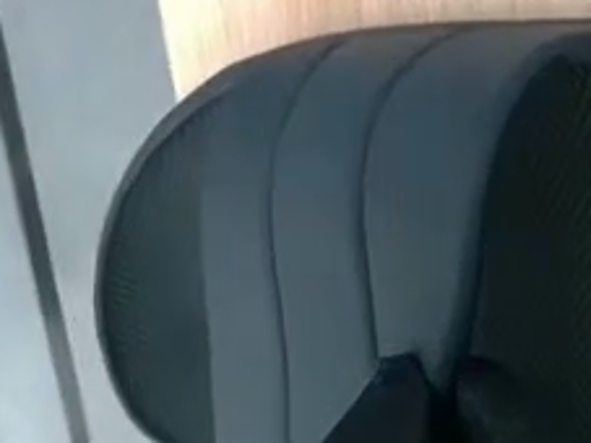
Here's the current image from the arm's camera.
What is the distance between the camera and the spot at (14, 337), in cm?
210.1 cm
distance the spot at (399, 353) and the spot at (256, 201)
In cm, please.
3.8 cm
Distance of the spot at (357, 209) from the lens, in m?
0.120 m
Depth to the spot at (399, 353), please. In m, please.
0.113 m
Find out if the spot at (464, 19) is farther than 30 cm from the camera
No
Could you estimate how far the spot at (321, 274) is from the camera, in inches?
5.0 in
